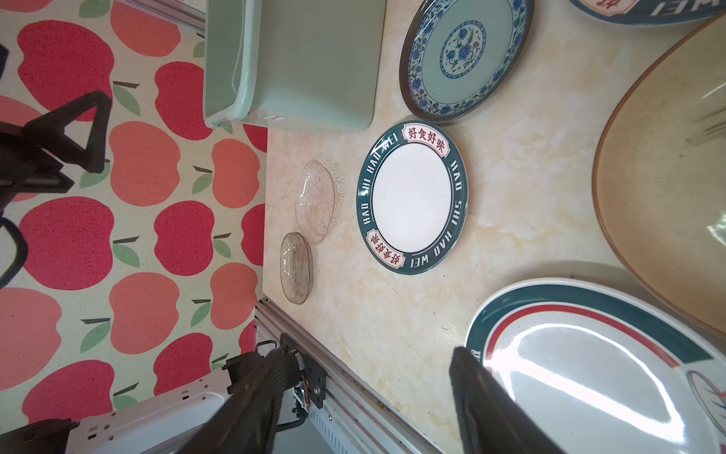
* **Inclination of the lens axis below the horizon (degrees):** 40
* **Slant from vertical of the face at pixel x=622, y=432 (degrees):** 88
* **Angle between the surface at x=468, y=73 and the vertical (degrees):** 89
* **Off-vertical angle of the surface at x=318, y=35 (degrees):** 9
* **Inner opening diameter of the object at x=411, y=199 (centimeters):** 16.4
